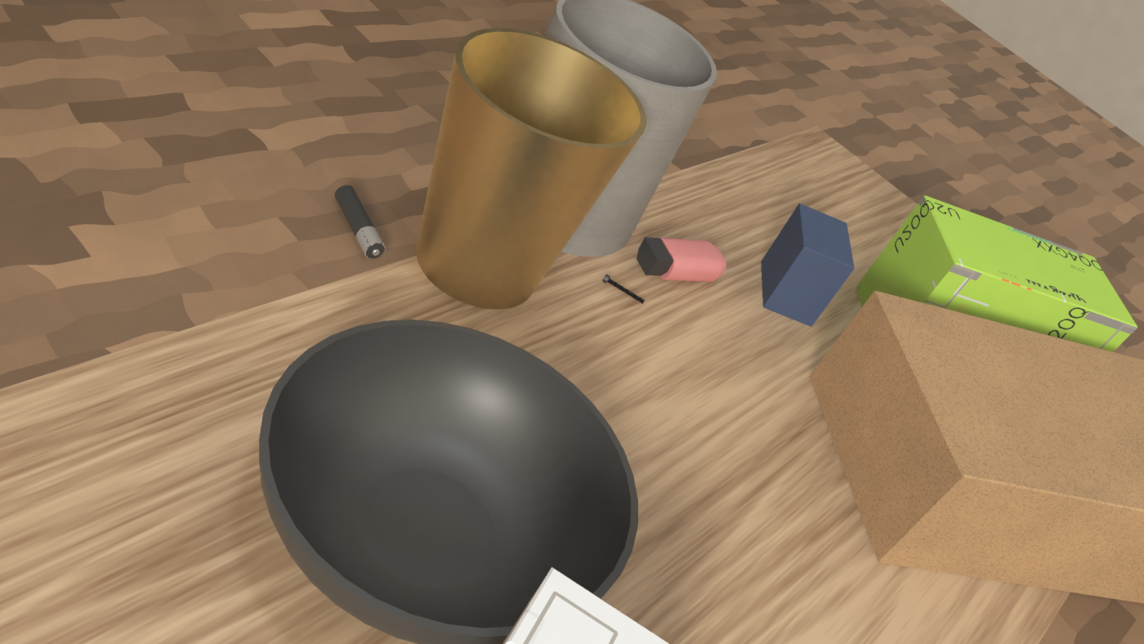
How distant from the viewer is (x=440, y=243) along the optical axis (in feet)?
1.586

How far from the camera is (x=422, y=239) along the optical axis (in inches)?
19.61

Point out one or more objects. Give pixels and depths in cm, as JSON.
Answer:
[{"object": "bowl", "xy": [441, 479], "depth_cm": 41.0}, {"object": "cup", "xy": [516, 168], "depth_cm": 43.6}]

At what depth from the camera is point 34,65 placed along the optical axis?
50.6cm

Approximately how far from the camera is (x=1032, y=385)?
1.685ft

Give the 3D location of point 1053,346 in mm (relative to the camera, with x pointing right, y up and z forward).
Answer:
(259, -13, 552)

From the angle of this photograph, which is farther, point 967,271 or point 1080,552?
point 967,271

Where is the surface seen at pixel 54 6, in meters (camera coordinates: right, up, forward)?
(-0.276, 0.168, 0.547)

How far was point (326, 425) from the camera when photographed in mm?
392

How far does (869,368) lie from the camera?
0.513 metres

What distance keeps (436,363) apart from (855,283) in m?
0.338

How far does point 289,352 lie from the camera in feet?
1.422

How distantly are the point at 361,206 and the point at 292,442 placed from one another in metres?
0.168

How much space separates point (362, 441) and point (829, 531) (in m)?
0.223

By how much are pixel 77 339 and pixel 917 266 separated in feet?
1.437

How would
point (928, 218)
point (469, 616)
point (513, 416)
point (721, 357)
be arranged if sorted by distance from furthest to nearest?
1. point (928, 218)
2. point (721, 357)
3. point (513, 416)
4. point (469, 616)

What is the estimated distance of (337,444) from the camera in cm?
39.5

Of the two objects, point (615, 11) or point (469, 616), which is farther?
point (615, 11)
